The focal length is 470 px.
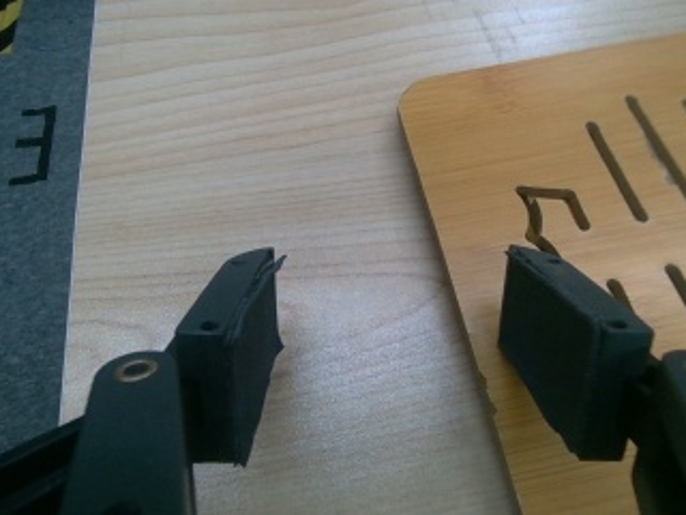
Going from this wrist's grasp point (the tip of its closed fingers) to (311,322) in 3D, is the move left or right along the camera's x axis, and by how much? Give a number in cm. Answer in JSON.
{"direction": "left", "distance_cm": 1.8}

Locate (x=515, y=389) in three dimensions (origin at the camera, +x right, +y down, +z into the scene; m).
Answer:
(0.037, 0.028, 0.100)

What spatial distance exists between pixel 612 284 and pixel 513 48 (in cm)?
11.3

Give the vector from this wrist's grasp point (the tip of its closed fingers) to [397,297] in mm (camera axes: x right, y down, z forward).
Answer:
(5, 3, 11)

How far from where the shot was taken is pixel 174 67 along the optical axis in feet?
0.543

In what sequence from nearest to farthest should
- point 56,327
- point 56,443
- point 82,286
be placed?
point 56,443, point 82,286, point 56,327

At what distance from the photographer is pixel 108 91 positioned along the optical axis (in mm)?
160

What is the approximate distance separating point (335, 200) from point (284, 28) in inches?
3.20

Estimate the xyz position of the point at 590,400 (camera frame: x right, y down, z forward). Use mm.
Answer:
(36, 21, 67)

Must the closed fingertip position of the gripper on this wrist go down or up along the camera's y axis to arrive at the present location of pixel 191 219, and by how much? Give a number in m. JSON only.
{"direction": "up", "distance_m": 0.018}

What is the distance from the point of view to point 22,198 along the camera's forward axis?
88.7 centimetres

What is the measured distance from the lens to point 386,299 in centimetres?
12.5

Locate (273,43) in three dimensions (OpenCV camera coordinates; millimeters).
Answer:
(-26, -79, 172)

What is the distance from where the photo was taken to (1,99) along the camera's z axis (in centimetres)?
100.6

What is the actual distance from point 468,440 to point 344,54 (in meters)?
0.135

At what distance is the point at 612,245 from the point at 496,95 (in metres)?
0.054

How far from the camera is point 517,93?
0.419ft

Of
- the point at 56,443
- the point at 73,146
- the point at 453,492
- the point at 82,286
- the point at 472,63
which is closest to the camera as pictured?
the point at 56,443

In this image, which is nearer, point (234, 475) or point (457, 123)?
point (234, 475)

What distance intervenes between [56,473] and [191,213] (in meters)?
0.087

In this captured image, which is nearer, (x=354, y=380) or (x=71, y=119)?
(x=354, y=380)

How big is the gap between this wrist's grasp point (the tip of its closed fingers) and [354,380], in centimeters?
2.4

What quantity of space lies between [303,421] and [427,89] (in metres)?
0.100

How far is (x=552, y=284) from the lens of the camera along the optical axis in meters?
0.077

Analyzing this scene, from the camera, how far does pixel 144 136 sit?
15.1 centimetres

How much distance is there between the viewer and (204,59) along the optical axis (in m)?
0.168
